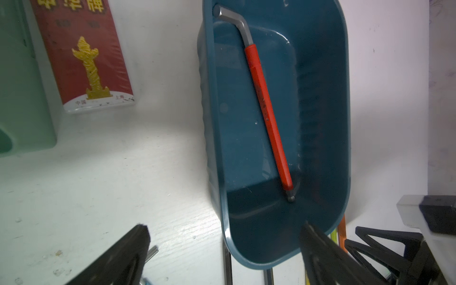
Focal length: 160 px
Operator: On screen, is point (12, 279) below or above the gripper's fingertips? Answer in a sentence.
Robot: In the image, point (12, 279) is below the gripper's fingertips.
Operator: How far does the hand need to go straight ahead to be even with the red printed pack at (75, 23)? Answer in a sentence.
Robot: For the fingertips to be even with the red printed pack, the arm must advance 8.1 centimetres.
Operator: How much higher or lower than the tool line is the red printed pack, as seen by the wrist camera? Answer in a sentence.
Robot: Relative to where the jaws point in the wrist view, the red printed pack is 10.8 centimetres up.
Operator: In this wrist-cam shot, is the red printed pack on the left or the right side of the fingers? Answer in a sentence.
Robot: To bring the tool in line with the red printed pack, nudge it left.
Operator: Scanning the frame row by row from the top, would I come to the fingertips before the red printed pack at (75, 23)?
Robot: No.
